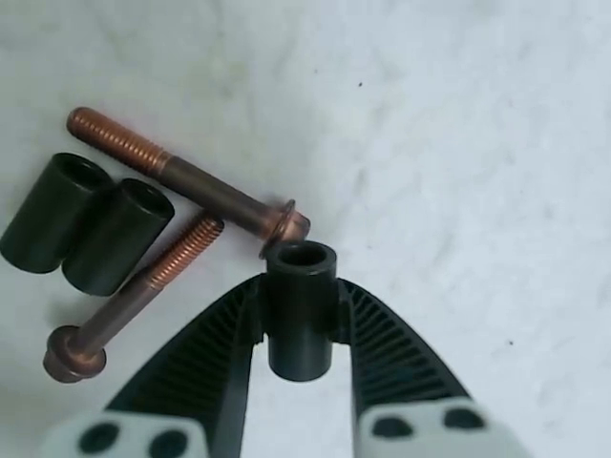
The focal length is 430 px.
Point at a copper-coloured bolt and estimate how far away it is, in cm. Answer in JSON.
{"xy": [74, 357], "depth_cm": 13.9}
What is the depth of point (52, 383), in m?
0.157
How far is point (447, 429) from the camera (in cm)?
7.4
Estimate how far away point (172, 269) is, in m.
0.134
